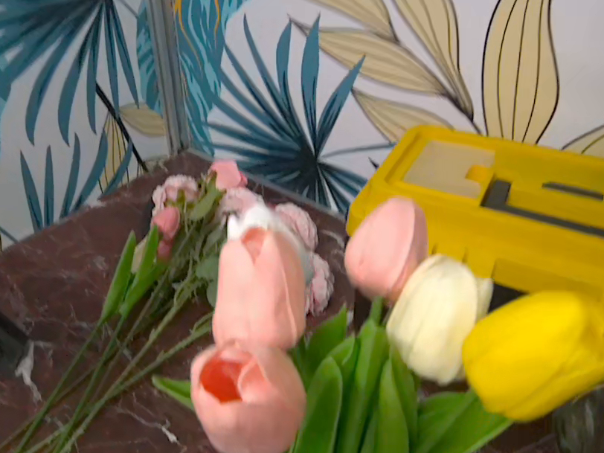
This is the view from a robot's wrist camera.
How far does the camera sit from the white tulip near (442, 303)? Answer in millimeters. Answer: Roughly 187 mm
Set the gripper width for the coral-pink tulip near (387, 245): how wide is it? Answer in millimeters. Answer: Roughly 28 mm
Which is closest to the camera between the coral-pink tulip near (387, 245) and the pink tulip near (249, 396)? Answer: The pink tulip
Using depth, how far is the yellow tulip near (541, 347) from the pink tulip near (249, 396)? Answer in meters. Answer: Roughly 0.093 m
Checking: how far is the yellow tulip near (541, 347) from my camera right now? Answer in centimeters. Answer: Roughly 15.6 cm
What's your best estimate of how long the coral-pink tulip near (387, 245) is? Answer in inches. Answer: Roughly 1.6 in
